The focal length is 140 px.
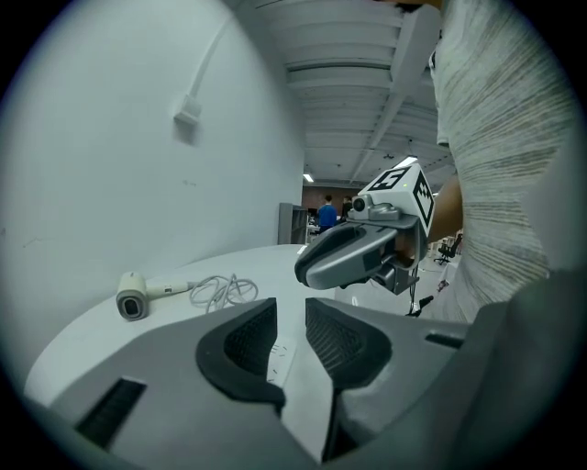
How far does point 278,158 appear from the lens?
3.744 ft

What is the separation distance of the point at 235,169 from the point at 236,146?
0.12m

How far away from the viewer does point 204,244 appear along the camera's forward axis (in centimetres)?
53.0

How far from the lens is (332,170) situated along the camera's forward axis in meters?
3.98

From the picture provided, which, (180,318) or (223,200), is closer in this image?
(180,318)

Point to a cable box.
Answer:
(188,114)

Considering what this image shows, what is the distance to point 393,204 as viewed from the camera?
0.443 feet

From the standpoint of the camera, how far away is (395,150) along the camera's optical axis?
2.46m

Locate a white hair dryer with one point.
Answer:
(134,296)

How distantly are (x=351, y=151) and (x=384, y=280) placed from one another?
368.6 cm

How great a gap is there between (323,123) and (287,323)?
2.87 m

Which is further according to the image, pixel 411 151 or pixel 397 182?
pixel 411 151

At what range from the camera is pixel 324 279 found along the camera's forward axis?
11.2 cm

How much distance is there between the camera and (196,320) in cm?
6.4

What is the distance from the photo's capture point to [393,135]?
1.98 meters

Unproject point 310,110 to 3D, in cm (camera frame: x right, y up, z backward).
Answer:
(28.1, 193.6, -174.4)

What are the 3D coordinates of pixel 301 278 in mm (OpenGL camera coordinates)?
(8, -40, -121)

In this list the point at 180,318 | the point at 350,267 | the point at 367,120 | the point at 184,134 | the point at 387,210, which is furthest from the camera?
the point at 367,120

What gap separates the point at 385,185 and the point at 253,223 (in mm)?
849
